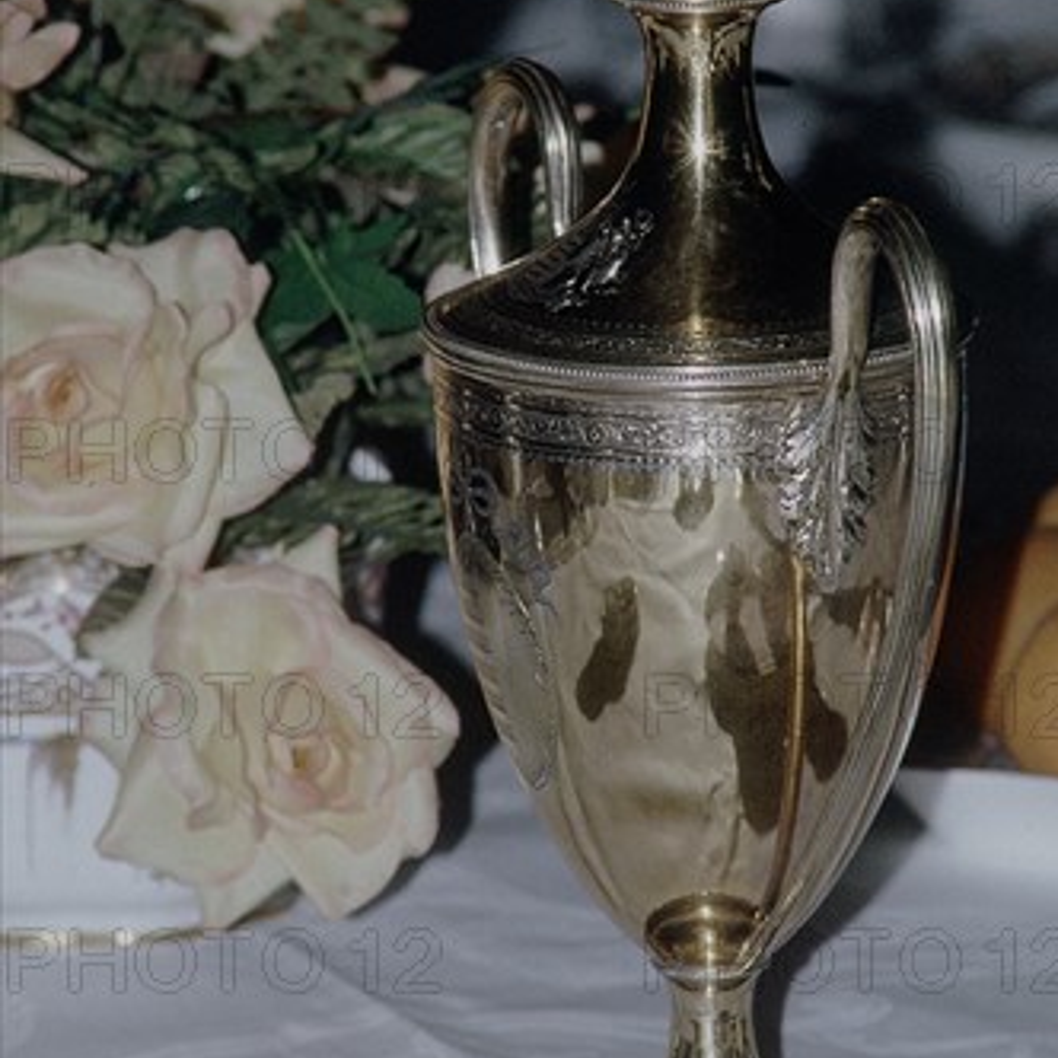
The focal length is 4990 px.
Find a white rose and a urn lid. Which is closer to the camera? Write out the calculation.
White rose: pixel (269, 737), depth ≈ 134.5 cm
Urn lid: pixel (677, 189), depth ≈ 121.2 cm
Depths: 121.2 < 134.5
Closer: urn lid
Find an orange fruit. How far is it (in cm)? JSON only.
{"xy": [1027, 600], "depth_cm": 151.8}
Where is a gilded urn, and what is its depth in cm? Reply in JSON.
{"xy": [696, 591], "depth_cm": 118.8}
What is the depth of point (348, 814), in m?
1.349
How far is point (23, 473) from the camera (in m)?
1.344
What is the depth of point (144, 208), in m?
1.437
